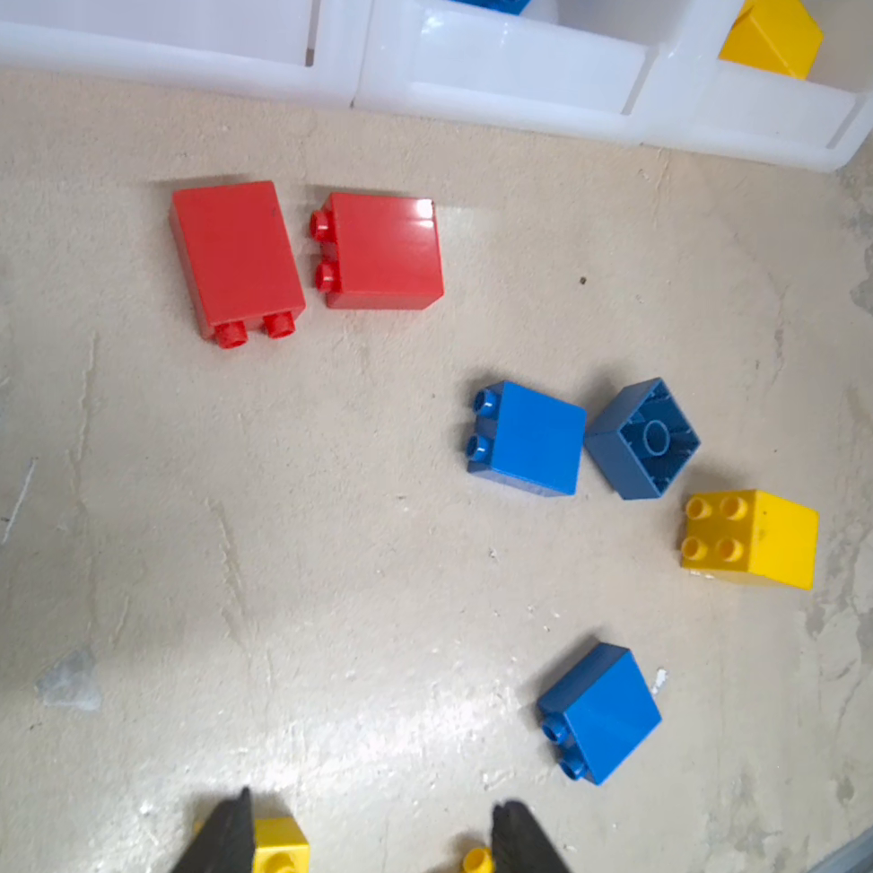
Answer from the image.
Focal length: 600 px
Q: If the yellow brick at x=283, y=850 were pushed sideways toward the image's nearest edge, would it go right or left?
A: left
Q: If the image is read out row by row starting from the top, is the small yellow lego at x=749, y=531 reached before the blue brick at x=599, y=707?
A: yes
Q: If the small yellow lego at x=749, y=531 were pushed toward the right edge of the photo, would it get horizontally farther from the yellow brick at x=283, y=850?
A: yes
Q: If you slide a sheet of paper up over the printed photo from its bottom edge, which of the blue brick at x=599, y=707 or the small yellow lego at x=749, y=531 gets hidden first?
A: the blue brick
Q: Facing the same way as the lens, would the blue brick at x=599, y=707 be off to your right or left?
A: right
